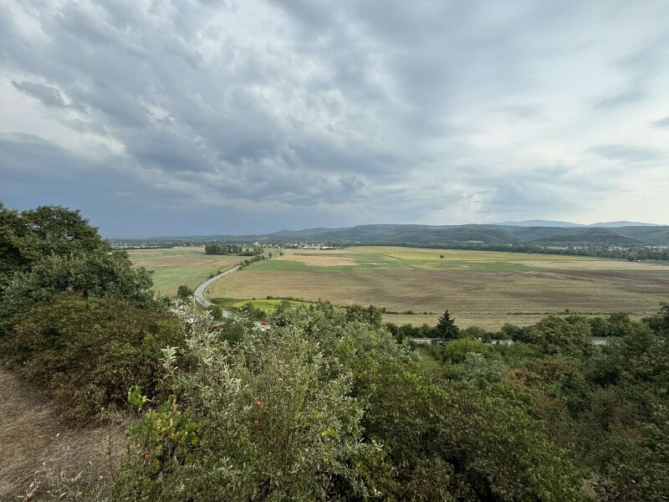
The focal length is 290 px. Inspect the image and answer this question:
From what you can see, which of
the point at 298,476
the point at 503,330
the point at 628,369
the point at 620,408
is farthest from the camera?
the point at 503,330

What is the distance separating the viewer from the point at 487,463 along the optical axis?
6781mm

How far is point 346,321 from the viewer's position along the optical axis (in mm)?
37750

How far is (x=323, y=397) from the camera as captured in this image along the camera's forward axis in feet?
18.0

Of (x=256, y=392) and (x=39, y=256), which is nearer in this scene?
(x=256, y=392)

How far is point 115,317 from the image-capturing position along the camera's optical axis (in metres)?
12.5

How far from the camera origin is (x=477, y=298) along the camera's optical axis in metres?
66.6

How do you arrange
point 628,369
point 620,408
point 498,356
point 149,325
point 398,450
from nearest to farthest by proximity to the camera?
point 398,450 → point 149,325 → point 620,408 → point 628,369 → point 498,356

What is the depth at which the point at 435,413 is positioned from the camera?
8055 millimetres

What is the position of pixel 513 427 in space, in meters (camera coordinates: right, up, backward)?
(4.88, -4.83, -7.97)

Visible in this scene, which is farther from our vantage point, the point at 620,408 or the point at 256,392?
the point at 620,408

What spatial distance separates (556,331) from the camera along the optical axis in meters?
34.8

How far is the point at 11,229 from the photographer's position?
21.0 meters

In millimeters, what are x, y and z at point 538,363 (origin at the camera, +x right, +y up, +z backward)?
(17391, -9567, -24797)

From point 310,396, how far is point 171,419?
2.46 m

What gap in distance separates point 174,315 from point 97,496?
12859mm

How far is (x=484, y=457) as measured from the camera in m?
7.16

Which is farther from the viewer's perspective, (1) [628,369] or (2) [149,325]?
(1) [628,369]

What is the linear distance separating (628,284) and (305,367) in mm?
108085

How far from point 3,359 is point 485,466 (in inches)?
702

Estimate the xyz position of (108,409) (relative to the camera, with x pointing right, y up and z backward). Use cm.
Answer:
(-560, -392, -721)

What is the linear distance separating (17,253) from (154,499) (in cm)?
2783

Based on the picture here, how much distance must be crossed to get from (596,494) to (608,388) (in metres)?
17.4
